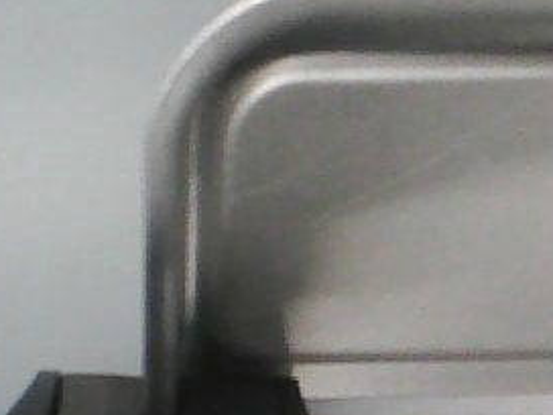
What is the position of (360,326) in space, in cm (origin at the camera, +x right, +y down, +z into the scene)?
(1.0, 1.5, 12.6)

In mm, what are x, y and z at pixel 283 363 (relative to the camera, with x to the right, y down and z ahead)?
(1, 19, 123)

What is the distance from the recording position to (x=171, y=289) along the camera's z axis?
0.113m

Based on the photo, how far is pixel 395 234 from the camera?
0.122 meters

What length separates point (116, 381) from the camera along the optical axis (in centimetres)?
11.6

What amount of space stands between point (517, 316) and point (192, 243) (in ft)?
0.143

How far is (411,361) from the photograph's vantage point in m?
0.130

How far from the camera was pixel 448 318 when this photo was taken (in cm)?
12.9

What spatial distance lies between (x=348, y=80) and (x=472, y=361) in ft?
0.140

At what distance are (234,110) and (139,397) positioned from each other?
0.034 meters

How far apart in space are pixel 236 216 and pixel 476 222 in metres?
0.029

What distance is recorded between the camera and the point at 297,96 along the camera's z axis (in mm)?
111

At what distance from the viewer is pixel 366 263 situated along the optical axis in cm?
12.2

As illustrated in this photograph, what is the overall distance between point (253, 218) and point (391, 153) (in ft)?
0.057

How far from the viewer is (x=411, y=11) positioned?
0.110 meters

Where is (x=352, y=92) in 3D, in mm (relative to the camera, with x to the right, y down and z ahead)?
(8, -13, 112)

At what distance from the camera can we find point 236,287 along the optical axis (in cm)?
11.9
